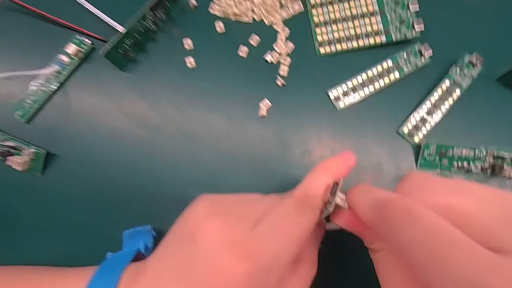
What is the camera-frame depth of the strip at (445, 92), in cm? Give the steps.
Edges: (479, 54), (406, 140)
Actual span across the view ≈ 8.9 cm
Apparent span = sqrt((479 - 406)^2 + (140 - 54)^2) = 113 px
Focal length ≈ 250 px
Distance from the camera = focal length * actual span / apparent span = 250 * 8.9 / 113 = 19.7 cm
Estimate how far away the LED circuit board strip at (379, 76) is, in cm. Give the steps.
Edges: (332, 102), (431, 48)
Actual span across the view ≈ 9.1 cm
Apparent span = sqrt((431 - 332)^2 + (102 - 48)^2) = 113 px
Distance from the camera = focal length * actual span / apparent span = 250 * 9.1 / 113 = 20.1 cm
